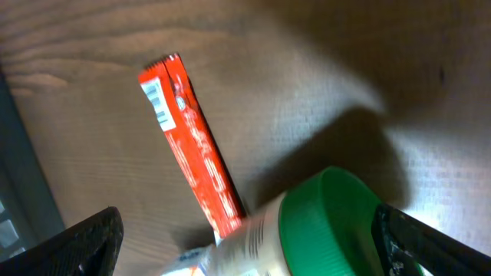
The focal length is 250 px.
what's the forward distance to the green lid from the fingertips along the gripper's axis approx. 8 mm
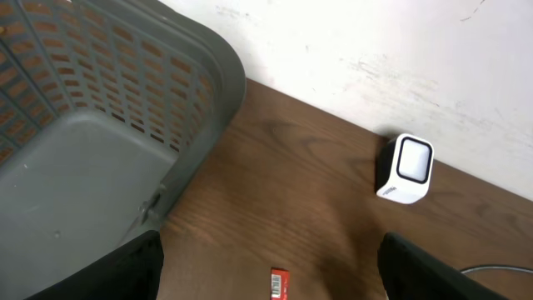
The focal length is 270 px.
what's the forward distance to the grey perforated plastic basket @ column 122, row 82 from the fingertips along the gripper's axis approx. 315 mm
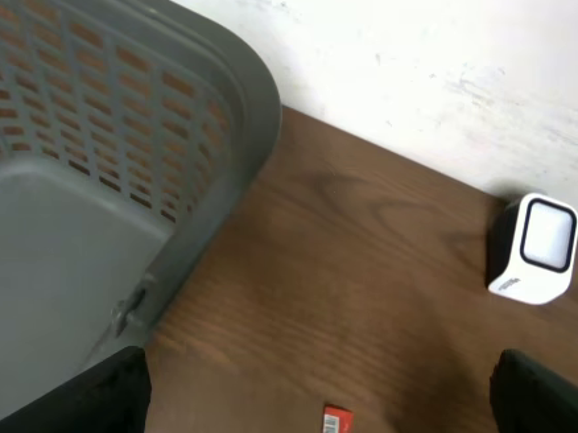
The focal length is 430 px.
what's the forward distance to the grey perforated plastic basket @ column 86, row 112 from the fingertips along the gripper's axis approx. 315 mm
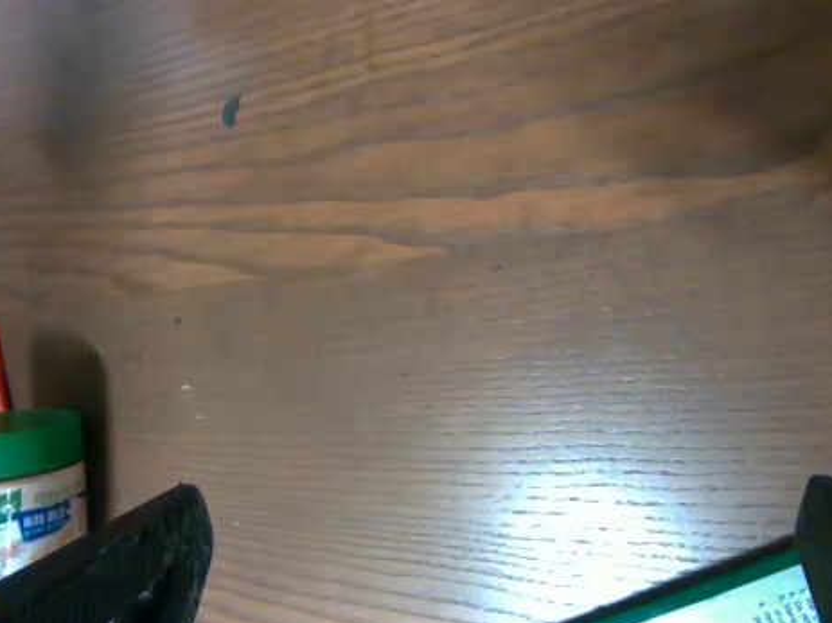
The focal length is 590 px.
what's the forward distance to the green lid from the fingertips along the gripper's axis approx. 168 mm
